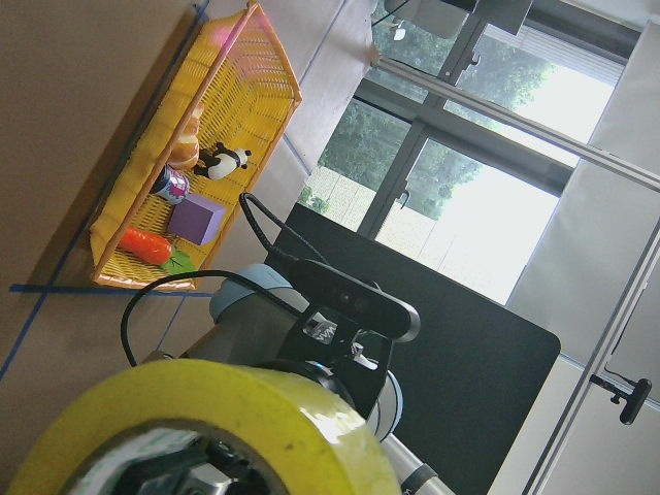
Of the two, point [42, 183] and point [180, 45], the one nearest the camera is point [42, 183].
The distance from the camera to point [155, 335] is 95.9 centimetres.
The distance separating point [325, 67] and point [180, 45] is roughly 56.3 centimetres.
